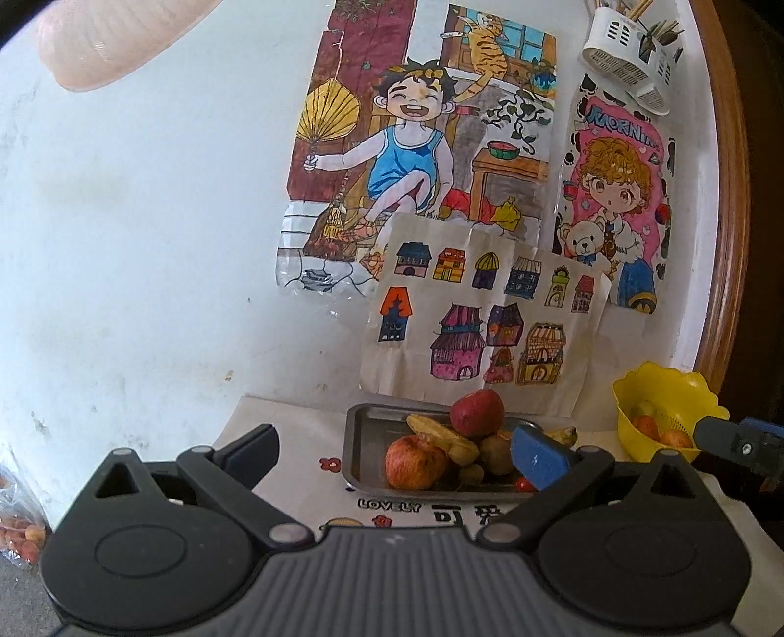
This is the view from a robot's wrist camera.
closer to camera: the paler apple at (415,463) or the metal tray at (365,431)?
paler apple
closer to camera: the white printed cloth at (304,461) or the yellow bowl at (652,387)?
white printed cloth
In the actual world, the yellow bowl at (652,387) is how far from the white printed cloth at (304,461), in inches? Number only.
24.1
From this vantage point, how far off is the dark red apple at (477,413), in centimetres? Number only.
43.1
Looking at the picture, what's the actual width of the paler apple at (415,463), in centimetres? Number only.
6.6
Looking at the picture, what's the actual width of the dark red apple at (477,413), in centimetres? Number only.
7.0
